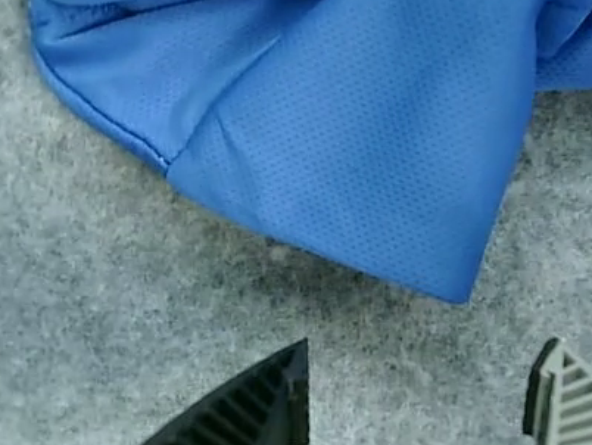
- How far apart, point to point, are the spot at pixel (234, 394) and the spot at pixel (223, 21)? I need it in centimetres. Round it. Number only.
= 8
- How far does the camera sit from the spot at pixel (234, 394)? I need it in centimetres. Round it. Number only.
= 11
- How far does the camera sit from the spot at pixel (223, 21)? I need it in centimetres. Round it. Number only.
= 15
